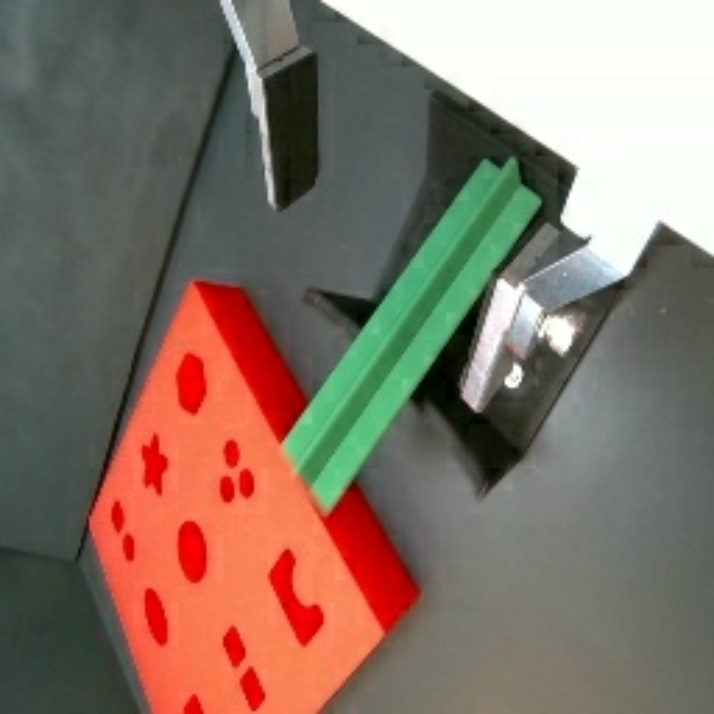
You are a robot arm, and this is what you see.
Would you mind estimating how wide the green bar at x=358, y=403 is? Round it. approx. 3 centimetres
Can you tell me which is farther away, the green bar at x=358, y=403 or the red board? the red board
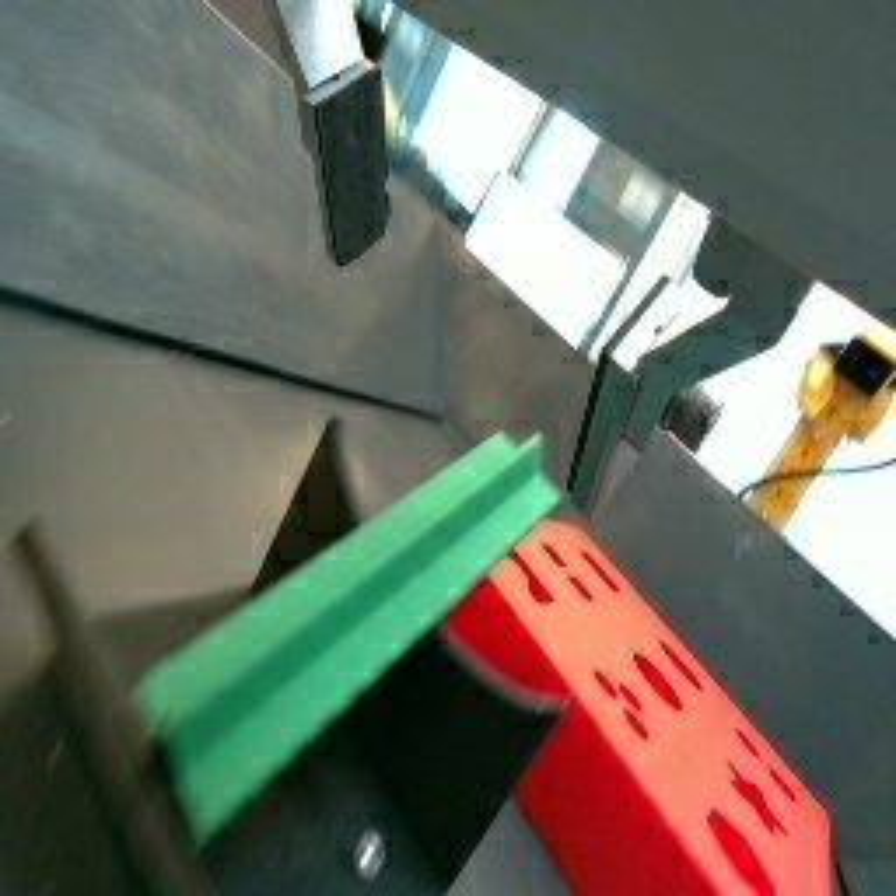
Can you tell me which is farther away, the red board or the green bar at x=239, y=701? the red board
